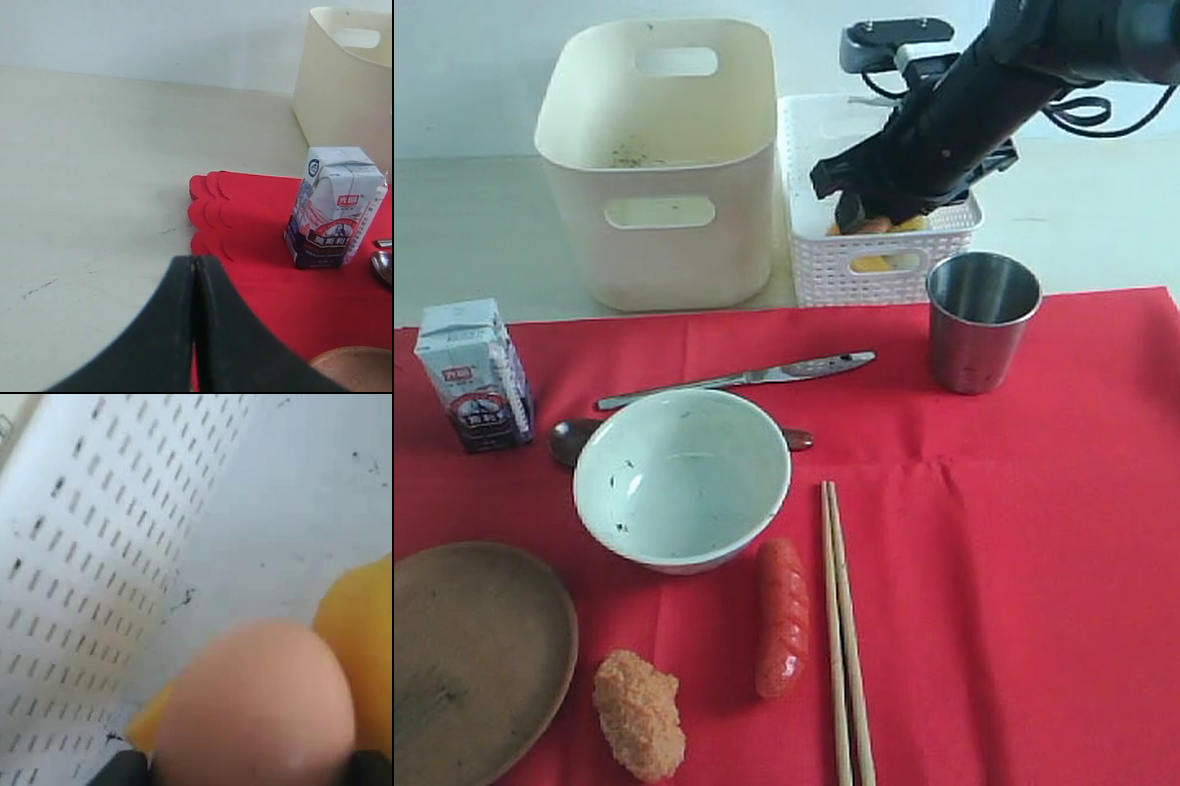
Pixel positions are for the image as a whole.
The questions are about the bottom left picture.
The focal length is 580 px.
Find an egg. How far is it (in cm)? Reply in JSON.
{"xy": [254, 715], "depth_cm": 10.5}
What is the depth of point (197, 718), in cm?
10.8
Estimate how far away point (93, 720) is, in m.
0.18
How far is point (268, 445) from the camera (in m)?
0.20
